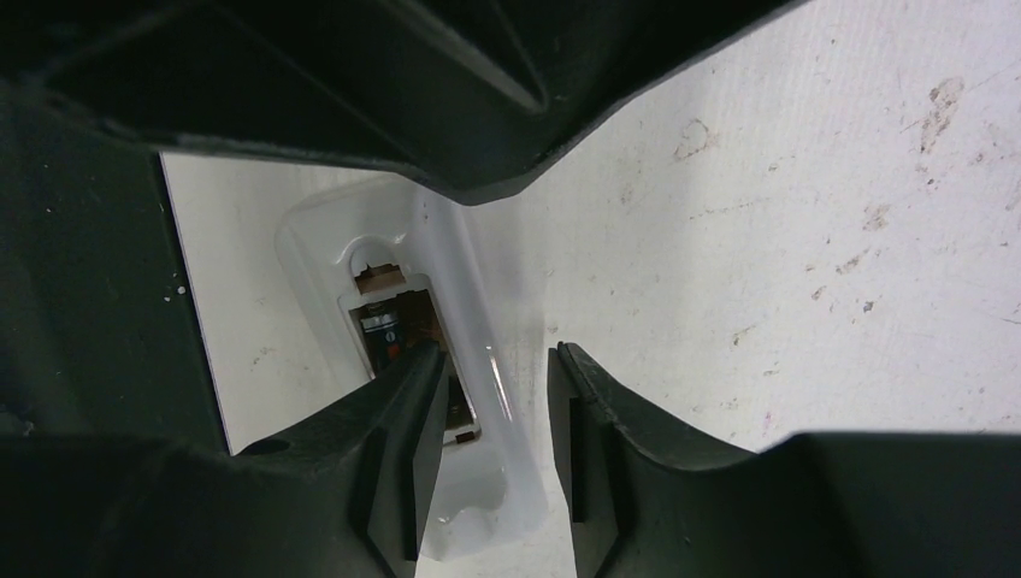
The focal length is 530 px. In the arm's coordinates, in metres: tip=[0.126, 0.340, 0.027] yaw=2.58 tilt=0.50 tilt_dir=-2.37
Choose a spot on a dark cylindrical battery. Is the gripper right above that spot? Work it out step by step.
Dark cylindrical battery: at (385, 328)
Spot straight below the gripper: (491, 333)
Gap right in the picture: about -0.029 m
Gap up in the picture: about 0.011 m
Picture right, in the arm's axes = (cos(yaw), sin(yaw)) = (cos(2.58), sin(2.58)) = (-0.846, 0.533)
Picture up, in the arm's axes = (-sin(yaw), cos(yaw)) = (-0.533, -0.846)
Move = gap right * picture right + gap up * picture up = -0.029 * (-0.846, 0.533) + 0.011 * (-0.533, -0.846) = (0.019, -0.025) m
Goal = tip + move = (0.126, 0.340) + (0.019, -0.025) = (0.145, 0.315) m
Distance to move = sqrt(0.019^2 + (-0.025)^2) = 0.031 m
Lined up (within 0.02 m)? 0.031 >= 0.02, so no
